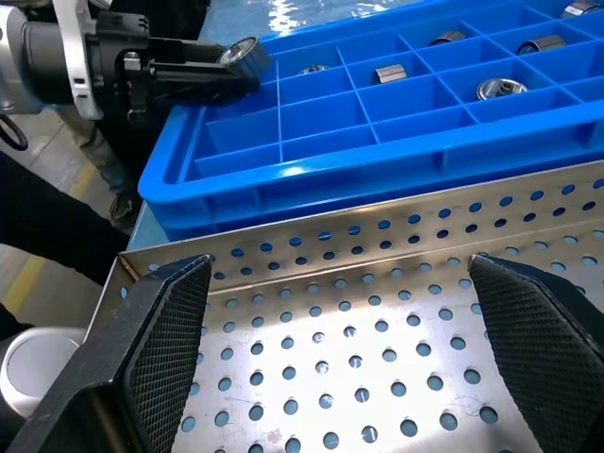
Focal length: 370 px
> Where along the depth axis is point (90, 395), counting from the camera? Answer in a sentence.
In camera coordinates, point (90, 395) has a depth of 5.6 cm.
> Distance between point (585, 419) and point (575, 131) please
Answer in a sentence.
The estimated distance from point (575, 131) to point (585, 419) is 16.9 cm.
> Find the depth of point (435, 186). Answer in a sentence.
Measured from the camera, point (435, 186) is 18.7 cm away.
